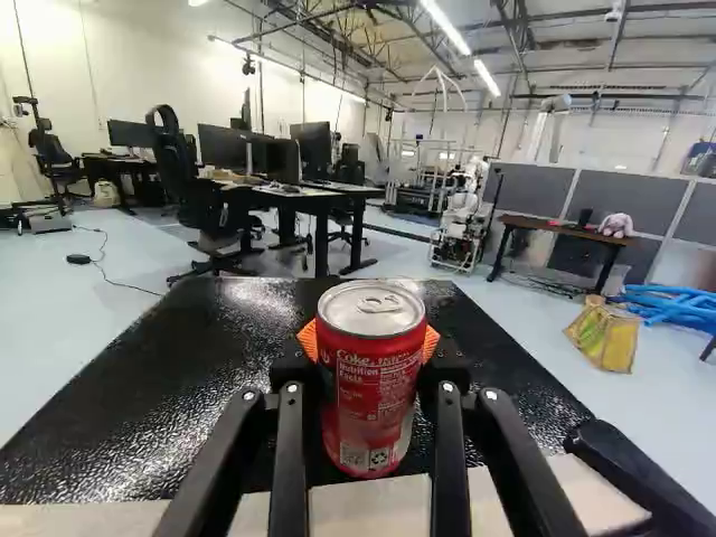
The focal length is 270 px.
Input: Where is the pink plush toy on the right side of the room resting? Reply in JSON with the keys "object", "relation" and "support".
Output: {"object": "pink plush toy", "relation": "on", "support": "table"}
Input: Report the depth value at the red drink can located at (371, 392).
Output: 12.9 centimeters
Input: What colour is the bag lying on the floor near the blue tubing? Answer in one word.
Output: Yellow
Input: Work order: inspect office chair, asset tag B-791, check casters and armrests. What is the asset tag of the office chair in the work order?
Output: The office chair's asset tag is B-791.
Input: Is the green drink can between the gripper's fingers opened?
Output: The can is red, not green.
